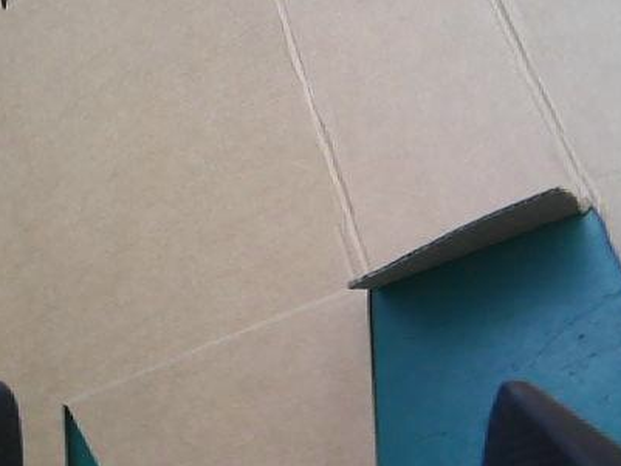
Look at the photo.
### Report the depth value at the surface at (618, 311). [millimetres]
approx. 318 mm

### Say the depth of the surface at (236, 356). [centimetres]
approx. 37 cm

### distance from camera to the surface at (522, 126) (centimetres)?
approx. 35 cm

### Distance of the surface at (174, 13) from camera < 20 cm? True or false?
false

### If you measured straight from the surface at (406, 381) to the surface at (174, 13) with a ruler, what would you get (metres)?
approx. 0.25 m

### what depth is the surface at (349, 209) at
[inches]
approx. 15 in

